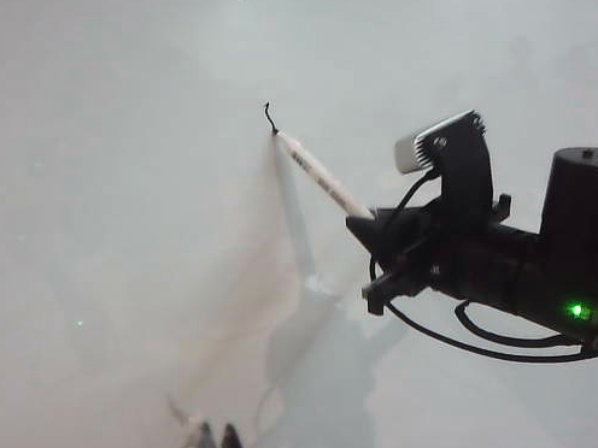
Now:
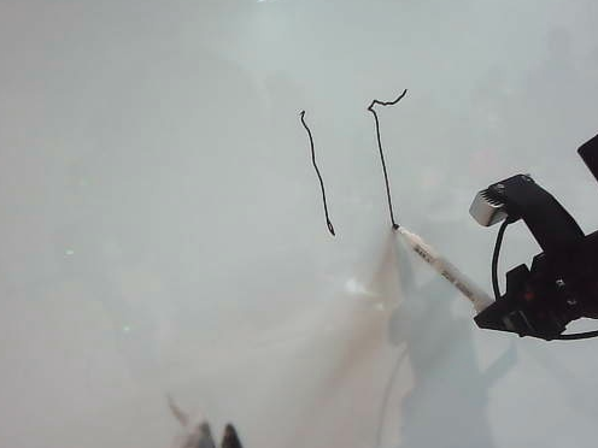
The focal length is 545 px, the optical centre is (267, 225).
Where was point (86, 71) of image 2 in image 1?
[37, 47]
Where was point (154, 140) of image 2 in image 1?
[109, 124]
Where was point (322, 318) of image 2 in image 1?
[279, 315]
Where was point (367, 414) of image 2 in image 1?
[321, 414]
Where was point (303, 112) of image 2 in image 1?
[267, 104]
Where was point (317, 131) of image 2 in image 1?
[280, 124]
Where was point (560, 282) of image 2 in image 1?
moved
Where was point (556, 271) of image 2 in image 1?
moved
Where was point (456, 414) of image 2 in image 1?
[409, 414]
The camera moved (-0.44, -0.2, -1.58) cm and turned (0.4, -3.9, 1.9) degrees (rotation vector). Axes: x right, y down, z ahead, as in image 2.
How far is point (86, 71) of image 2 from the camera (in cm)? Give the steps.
Match in image 1: (37, 47)
Lens distortion: small
Corrected for the turn = (37, 47) rotated by (-0.4, 3.9, -1.9) degrees = (75, 63)
Shift in x = 75 − 86 = -11 px
Pixels from centre = 75 − 267 = -192 px
Depth = (focal length × move right − pixels from centre × move ahead) ÷ shift = (545 × (-0.44) − (-192) × (-1.58)) ÷ (-11) = (-239.8 − 303.36) ÷ (-11) = -543.16 ÷ (-11) = 49.4 cm
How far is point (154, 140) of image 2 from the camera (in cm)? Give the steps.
Match in image 1: (109, 124)
Lens distortion: small
Corrected for the turn = (109, 124) rotated by (-0.4, 3.9, -1.9) degrees = (146, 134)
Shift in x = 146 − 154 = -8 px, too small to triangulate
Depth ≈ 50.7 cm
